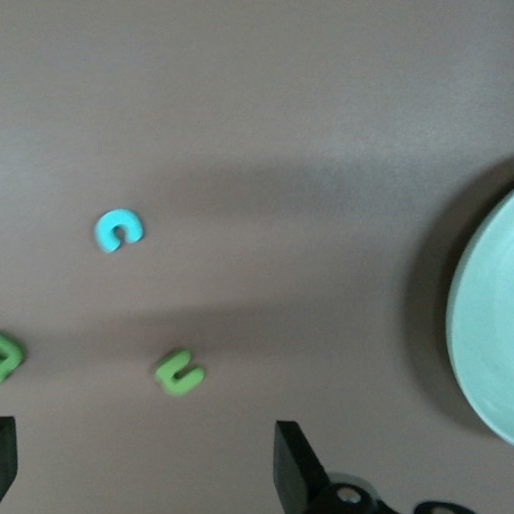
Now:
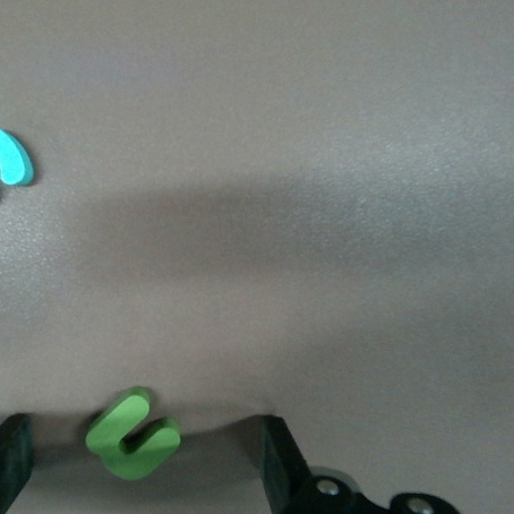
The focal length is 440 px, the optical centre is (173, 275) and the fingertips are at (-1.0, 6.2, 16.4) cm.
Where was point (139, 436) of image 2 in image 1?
[182, 375]
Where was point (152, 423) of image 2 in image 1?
[188, 368]
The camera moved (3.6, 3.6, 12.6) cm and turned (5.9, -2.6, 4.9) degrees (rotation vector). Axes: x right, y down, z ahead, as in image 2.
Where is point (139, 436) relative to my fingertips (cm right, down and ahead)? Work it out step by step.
In image 1: (182, 375)
Lens distortion: small
Corrected for the turn = (182, 375) rotated by (-5.9, 2.6, -4.9) degrees = (213, 422)
Shift in x = 213 − 139 = 74 px
Pixels from centre = 213 − 173 = 40 px
Depth = (focal length × move right − pixels from centre × move ahead) ÷ shift = (440 × 3.6 − 40 × 12.6) ÷ 74 = (1584 − 504) ÷ 74 = 1080 ÷ 74 = 14.6 cm
Right of the camera = (x − centre x) × depth ÷ focal length = (139 − 173) × 14.6 ÷ 440 = -1.1 cm
Down from the camera = (y − centre y) × depth ÷ focal length = (436 − 275) × 14.6 ÷ 440 = 5.3 cm
Offset = (right, down, depth) − fingertips = (-1.1, 5.3, 14.6) − (-1.0, 6.2, 16.4) = (-0.1, -0.9, -1.8) cm
Between the fingers? maybe
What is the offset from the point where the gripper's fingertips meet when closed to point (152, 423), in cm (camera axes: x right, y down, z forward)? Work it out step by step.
In image 1: (188, 368)
Lens distortion: small
Corrected for the turn = (188, 368) rotated by (-5.9, 2.6, -4.9) degrees = (219, 414)
Shift in x = 219 − 152 = 67 px
Pixels from centre = 219 − 173 = 46 px
Depth = (focal length × move right − pixels from centre × move ahead) ÷ shift = (440 × 3.6 − 46 × 12.6) ÷ 67 = (1584 − 579.6) ÷ 67 = 1004.4 ÷ 67 = 15.0 cm
Right of the camera = (x − centre x) × depth ÷ focal length = (152 − 173) × 15.0 ÷ 440 = -0.7 cm
Down from the camera = (y − centre y) × depth ÷ focal length = (423 − 275) × 15.0 ÷ 440 = 5.0 cm
Offset = (right, down, depth) − fingertips = (-0.7, 5.0, 15.0) − (-1.0, 6.2, 16.4) = (0.3, -1.2, -1.4) cm
Between the fingers? maybe
